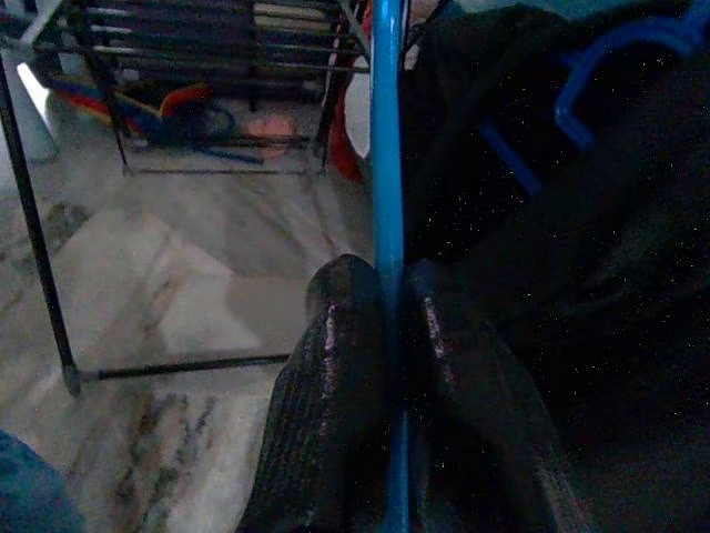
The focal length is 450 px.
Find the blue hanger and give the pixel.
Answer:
(386, 168)

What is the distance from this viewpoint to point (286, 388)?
0.06 metres

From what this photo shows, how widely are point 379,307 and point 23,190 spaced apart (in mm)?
708

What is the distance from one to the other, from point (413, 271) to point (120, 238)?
1.06 meters

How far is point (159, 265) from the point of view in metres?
0.97

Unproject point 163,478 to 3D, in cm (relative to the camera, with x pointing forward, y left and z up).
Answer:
(70.5, 30.2, -33.9)

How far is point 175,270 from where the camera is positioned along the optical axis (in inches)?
38.10

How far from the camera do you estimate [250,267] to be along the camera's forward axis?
1.01m

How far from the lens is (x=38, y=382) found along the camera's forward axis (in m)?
0.77

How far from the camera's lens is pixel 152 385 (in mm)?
797

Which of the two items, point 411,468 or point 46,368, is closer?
point 411,468

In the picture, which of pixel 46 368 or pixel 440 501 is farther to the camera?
pixel 46 368

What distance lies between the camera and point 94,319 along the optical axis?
0.86 m

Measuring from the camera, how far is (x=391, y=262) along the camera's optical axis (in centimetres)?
9.2

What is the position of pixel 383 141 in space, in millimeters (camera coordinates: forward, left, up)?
(100, -6, 27)

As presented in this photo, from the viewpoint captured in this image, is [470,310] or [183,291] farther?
[183,291]

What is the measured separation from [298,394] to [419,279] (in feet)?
0.11
